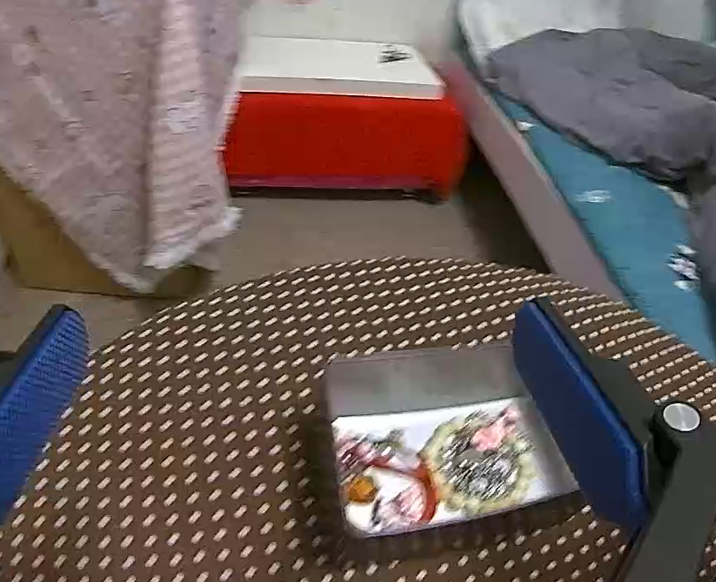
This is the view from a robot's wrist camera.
How big is the depth gap between the spot at pixel column 315, row 216 and the spot at pixel column 709, row 332? Reply in plain English.
It's 74.3 cm deeper.

How big is the depth gap between the spot at pixel column 373, row 314 and the spot at pixel column 442, row 515? Reply in plain English.
It's 10.2 cm deeper.

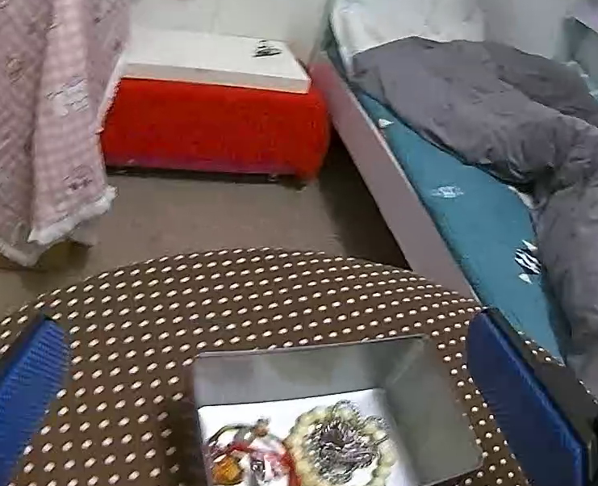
How big is the depth gap between the spot at pixel column 505, row 218 and the spot at pixel column 399, row 434? Reply in plain English.
It's 78.4 cm deeper.

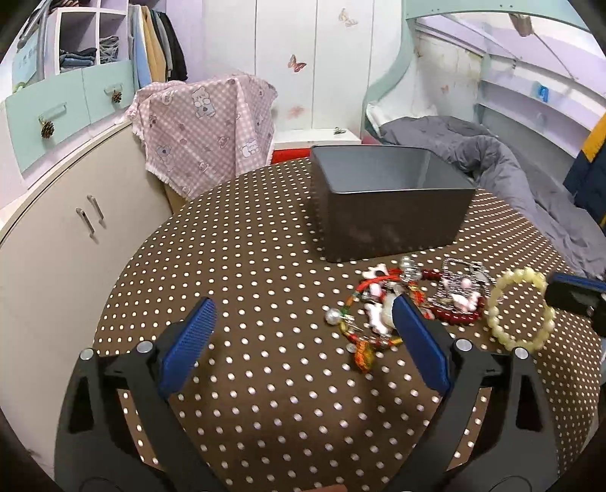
How big is the depth gap between the spot at pixel column 334, row 134 and the spot at pixel column 122, row 161? Reply in plain English.
It's 81.4 cm deeper.

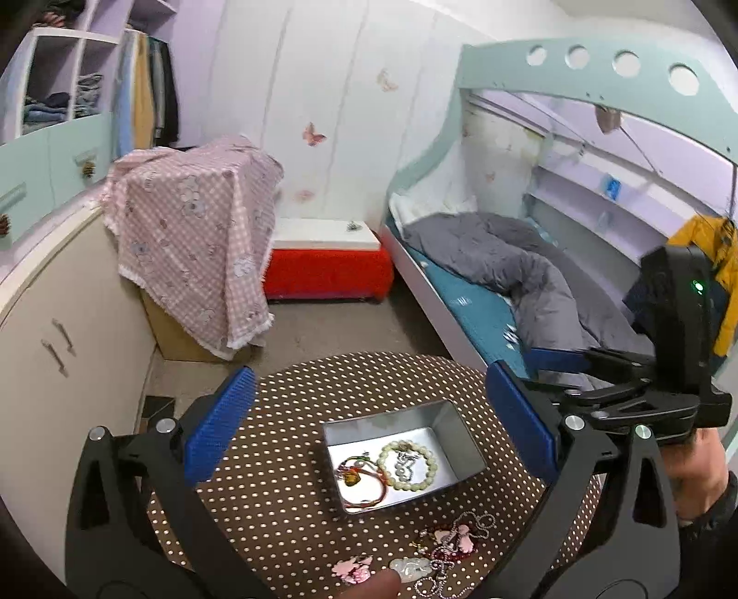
How big is the depth gap between the spot at pixel column 486, row 172 and the spot at pixel column 148, row 331? Reply in plain English.
It's 81.8 cm deeper.

